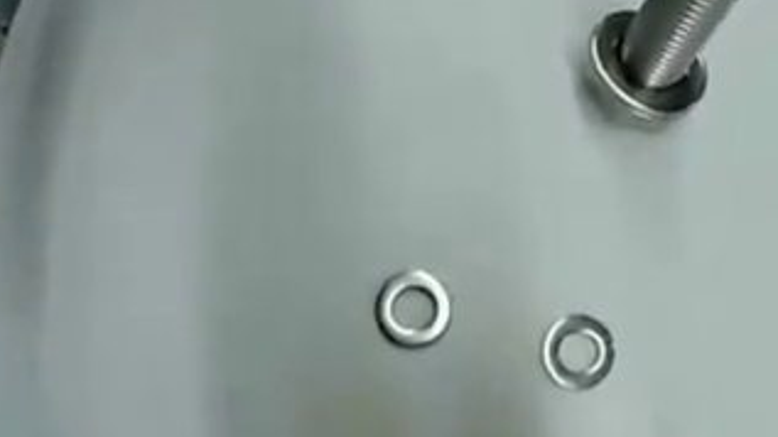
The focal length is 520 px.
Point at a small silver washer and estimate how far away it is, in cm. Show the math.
Position in the image: (415, 281)
Edges: (413, 271), (413, 347)
Span in the image = 347 - 271 = 76 px
True span ≈ 1.9 cm
Distance = focal length * true span / span in the image = 520 * 1.9 / 76 = 13.0 cm
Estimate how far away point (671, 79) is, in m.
0.122
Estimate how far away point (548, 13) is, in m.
0.150
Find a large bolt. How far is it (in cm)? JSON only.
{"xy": [649, 72], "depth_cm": 12.2}
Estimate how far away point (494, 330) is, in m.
0.131
